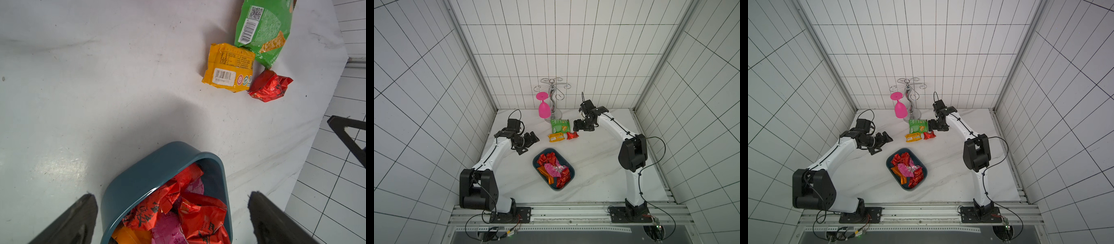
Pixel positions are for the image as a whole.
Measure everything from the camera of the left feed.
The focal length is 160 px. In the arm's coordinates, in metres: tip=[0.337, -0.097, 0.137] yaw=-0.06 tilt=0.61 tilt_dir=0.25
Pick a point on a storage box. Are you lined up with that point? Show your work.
Storage box: at (141, 175)
Where the gripper would land if lowered straight down: (108, 127)
Offset right in the image ~ 0.023 m
Offset up in the image ~ -0.047 m
Image right, in the arm's axes = (cos(yaw), sin(yaw)) = (cos(-0.06), sin(-0.06)) = (0.998, -0.060)
Image up, in the arm's axes = (-sin(yaw), cos(yaw)) = (0.060, 0.998)
Move = offset right * image right + offset up * image up = 0.023 * (0.998, -0.060) + (-0.047) * (0.060, 0.998) = (0.020, -0.048) m
Target = tip + move = (0.337, -0.097) + (0.020, -0.048) = (0.357, -0.145) m
Distance to move = sqrt(0.020**2 + (-0.048)**2) = 0.052 m
Lined up (within 0.02 m)? 0.052 >= 0.02, so no
